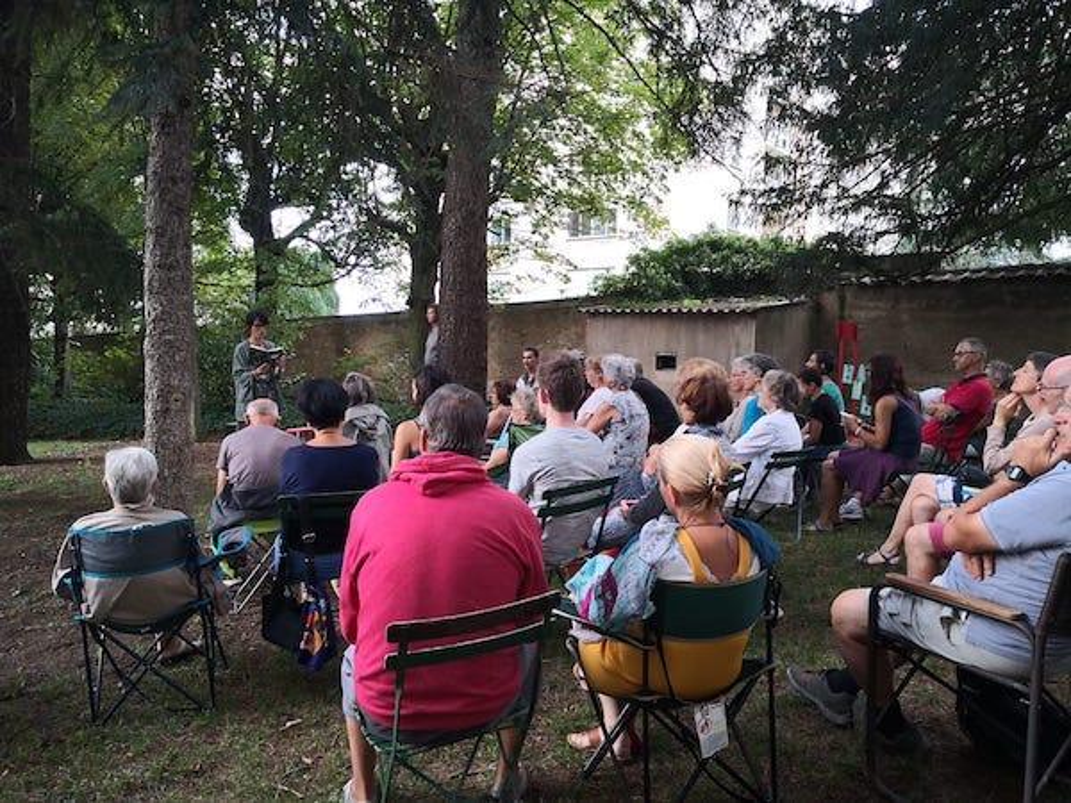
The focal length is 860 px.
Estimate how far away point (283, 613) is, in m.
3.514
